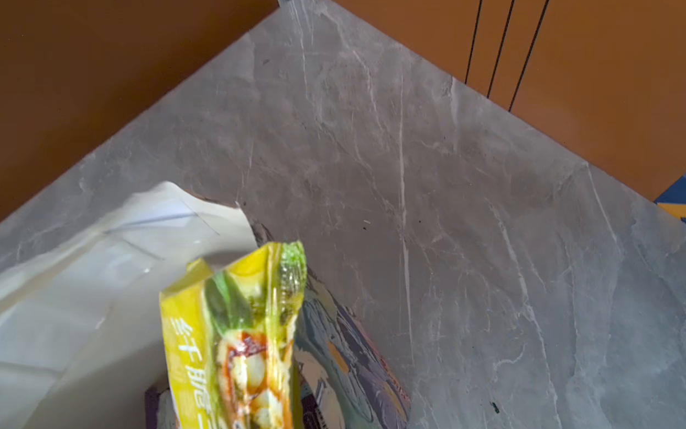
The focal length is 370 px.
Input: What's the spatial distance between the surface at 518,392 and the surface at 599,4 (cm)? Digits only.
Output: 35.1
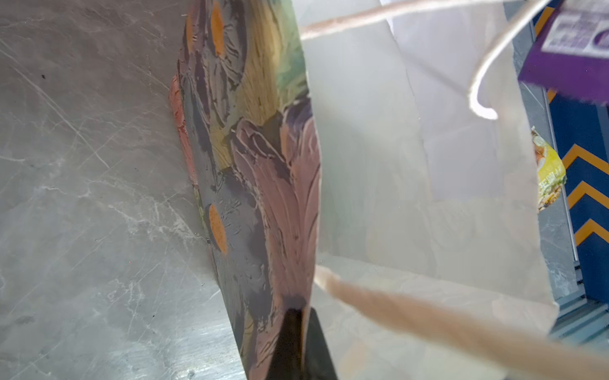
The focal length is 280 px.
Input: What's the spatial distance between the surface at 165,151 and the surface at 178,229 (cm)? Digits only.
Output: 8.1
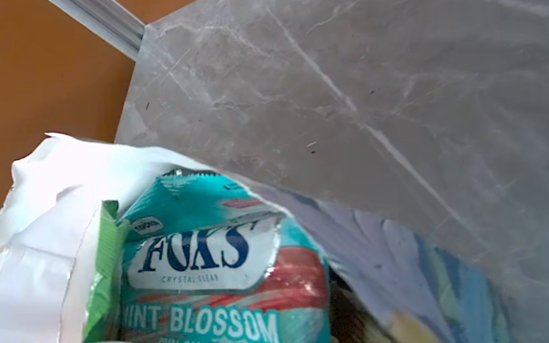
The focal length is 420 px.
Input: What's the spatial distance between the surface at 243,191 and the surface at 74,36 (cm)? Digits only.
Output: 60.2
